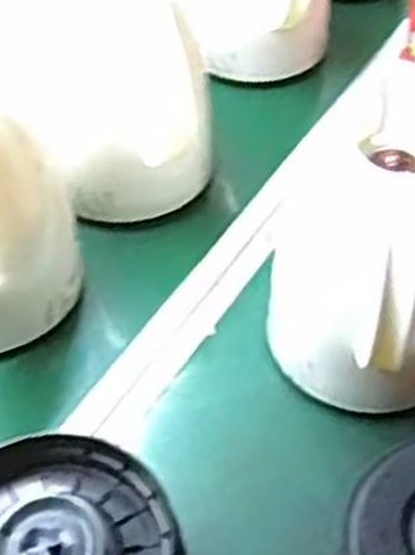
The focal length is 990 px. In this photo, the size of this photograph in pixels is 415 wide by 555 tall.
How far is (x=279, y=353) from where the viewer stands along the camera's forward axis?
0.716 metres

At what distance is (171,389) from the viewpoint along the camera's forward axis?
737 millimetres

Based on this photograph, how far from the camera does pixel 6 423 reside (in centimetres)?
73.8

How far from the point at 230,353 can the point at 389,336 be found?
0.591ft

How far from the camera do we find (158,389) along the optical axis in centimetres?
74.1

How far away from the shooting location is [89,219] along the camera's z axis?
80.5 cm

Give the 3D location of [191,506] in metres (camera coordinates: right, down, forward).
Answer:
(-0.010, 0.149, 0.662)

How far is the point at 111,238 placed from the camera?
811mm

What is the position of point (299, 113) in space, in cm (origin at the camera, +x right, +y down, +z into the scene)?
(9.4, -16.8, 100.3)

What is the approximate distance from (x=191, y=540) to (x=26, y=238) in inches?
9.04

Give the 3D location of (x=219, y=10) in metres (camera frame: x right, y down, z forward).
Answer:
(0.011, -0.256, 0.944)

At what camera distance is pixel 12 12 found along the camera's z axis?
2.662 feet

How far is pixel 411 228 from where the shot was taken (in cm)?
56.4

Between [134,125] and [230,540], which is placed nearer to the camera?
[230,540]

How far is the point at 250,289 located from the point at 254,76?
10.28 inches

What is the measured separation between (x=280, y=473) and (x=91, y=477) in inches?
5.17

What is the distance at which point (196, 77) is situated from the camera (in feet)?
2.463

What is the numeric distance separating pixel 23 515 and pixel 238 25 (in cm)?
53.1

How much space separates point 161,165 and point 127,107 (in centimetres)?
6.1
